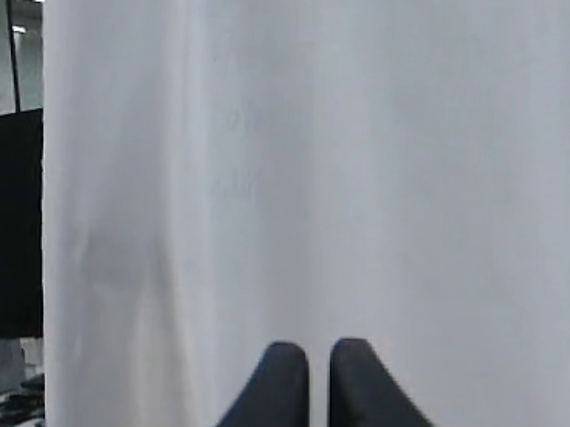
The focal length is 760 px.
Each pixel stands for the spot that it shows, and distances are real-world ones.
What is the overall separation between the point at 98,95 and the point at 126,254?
0.186 meters

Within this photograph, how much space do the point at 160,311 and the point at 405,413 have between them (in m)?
0.789

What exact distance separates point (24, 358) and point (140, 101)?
1.072 metres

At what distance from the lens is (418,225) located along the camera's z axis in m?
0.729

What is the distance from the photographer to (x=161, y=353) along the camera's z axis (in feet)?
2.838

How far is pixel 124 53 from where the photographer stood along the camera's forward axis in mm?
856

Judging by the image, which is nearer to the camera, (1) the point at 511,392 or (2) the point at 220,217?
(1) the point at 511,392

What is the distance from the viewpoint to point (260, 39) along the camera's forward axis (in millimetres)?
782

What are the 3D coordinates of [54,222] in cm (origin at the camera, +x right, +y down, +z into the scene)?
(-27.7, 1.0, 92.5)

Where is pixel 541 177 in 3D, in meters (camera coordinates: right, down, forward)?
(0.227, -0.032, 0.677)

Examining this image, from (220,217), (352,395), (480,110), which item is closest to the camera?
(352,395)

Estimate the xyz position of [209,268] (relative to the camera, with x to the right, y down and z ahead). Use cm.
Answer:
(-8.2, 6.0, 83.0)

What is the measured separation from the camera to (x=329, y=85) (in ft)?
2.482

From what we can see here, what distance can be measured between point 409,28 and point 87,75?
386 millimetres

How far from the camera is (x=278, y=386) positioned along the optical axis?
0.321 feet

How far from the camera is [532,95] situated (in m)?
0.675

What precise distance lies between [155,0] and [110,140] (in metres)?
0.164

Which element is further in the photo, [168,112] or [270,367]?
[168,112]

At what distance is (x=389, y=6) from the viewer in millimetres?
724

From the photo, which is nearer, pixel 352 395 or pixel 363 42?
pixel 352 395

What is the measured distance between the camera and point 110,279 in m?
0.891

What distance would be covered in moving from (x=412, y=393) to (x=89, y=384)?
40.0 cm

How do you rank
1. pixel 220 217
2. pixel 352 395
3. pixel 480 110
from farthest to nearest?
1. pixel 220 217
2. pixel 480 110
3. pixel 352 395
